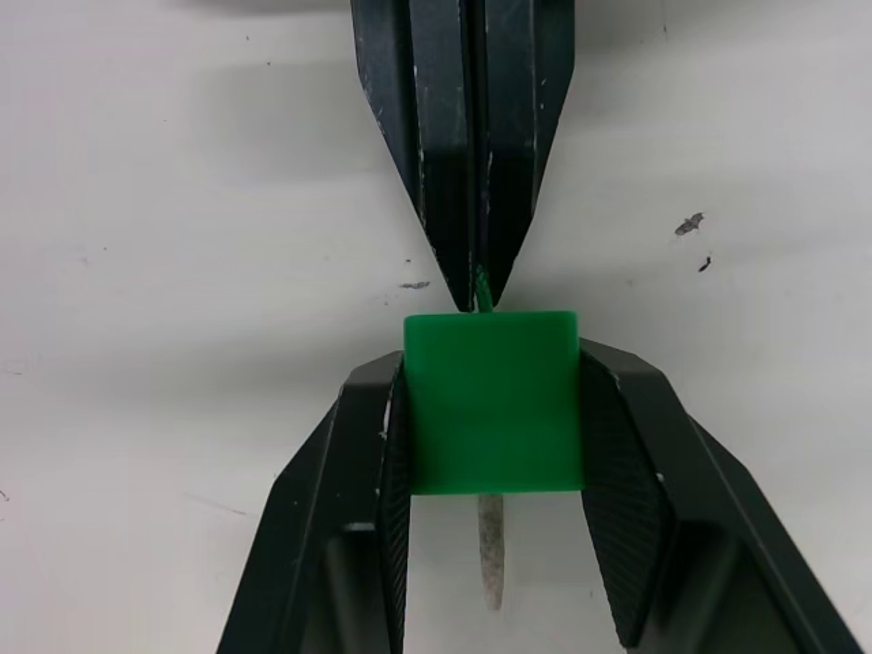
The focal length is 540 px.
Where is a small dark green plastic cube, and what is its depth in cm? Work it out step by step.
Pixel: (491, 401)
Opposite edges: (491, 312), (494, 494)
Span in the image = √((494 - 491)² + (494 - 312)²) = 182 px
True span ≈ 2.8 cm
Distance = focal length · true span / span in the image = 540 · 2.8 / 182 = 8.3 cm
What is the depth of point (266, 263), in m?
0.112
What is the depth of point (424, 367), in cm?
8.4
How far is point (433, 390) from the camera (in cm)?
8.4
